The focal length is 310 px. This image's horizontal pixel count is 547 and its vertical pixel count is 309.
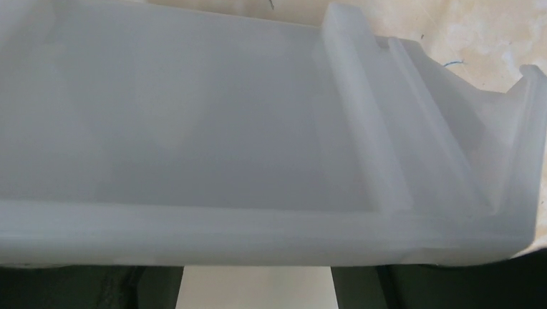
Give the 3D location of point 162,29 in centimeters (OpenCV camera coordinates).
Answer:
(-3.7, -4.2, 10.2)

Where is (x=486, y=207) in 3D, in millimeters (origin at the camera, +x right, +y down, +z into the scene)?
(45, 11, 65)

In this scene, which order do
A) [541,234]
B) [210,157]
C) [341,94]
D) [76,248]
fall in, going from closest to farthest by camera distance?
1. [76,248]
2. [210,157]
3. [341,94]
4. [541,234]

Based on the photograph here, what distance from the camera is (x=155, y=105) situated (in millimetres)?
79

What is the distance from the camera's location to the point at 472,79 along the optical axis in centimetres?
17.7

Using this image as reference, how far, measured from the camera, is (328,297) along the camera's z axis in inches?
8.20

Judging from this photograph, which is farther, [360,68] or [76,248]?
[360,68]

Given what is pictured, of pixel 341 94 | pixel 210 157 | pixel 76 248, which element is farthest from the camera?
pixel 341 94

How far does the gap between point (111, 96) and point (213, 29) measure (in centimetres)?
4.8

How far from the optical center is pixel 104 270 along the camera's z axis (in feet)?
0.210

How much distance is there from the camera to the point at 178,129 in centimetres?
7.5

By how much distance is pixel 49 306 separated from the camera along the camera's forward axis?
5.1cm

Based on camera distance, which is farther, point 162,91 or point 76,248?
point 162,91

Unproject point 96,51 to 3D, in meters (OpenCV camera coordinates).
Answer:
(-0.050, -0.029, 0.086)

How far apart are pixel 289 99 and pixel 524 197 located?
0.060 metres

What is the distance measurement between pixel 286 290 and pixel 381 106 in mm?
160

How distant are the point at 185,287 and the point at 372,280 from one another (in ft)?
0.484

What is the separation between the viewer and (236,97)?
87 millimetres

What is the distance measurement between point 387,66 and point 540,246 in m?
0.214

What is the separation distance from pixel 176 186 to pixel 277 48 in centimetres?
6.4

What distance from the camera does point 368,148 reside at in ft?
0.249

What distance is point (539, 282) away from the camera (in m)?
0.038

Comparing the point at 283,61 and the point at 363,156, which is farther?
the point at 283,61
